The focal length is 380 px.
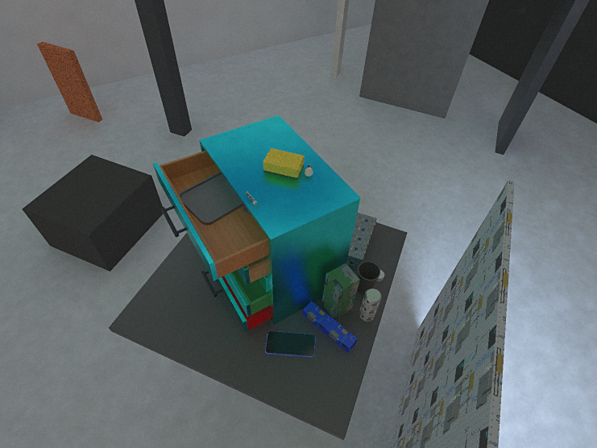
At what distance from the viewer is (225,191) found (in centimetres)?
113.4

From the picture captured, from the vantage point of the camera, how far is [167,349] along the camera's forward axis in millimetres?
1201

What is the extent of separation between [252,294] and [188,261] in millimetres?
342

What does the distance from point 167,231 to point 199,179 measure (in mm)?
1418

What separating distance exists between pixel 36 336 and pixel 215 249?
159.4 cm

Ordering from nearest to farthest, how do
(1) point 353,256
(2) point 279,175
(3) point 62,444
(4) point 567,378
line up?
(2) point 279,175
(1) point 353,256
(3) point 62,444
(4) point 567,378

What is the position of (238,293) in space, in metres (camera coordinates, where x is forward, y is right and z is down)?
(1.140, -0.178, 0.208)

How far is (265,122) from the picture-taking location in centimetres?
122.7

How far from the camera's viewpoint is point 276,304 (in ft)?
3.837

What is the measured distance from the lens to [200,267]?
1.403 m

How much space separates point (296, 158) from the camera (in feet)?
3.467

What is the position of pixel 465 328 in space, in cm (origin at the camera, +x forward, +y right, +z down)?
(112.9, 50.1, 31.3)

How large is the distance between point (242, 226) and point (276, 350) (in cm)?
42.7

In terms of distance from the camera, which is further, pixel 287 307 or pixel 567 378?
pixel 567 378

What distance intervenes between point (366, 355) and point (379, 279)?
286mm

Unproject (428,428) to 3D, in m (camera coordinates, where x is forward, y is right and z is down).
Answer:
(1.170, 0.402, 0.632)

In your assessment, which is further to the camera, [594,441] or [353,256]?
[594,441]

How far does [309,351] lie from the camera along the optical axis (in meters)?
1.198

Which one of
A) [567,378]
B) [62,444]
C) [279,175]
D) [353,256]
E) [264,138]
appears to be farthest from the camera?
[567,378]

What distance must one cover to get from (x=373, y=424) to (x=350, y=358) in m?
0.780

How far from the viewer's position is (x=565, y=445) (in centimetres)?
172.2

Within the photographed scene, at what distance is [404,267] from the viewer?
2.335 metres
